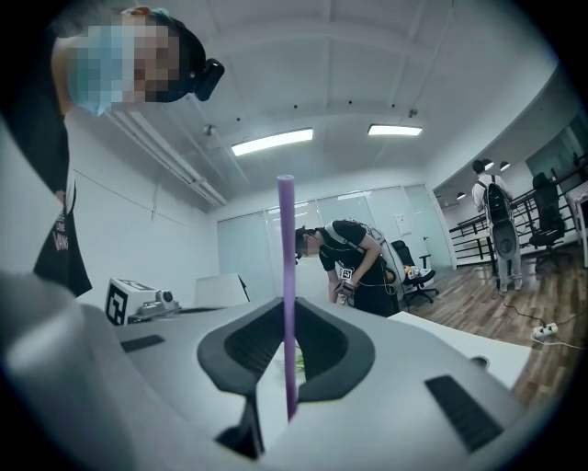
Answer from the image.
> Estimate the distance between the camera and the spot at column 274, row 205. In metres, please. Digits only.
2.88
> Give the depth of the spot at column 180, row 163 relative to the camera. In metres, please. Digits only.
1.52
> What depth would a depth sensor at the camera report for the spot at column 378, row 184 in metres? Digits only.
2.87
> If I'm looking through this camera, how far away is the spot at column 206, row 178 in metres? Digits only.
2.83
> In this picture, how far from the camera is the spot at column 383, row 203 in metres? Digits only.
2.72
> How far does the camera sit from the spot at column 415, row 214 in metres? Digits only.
2.60
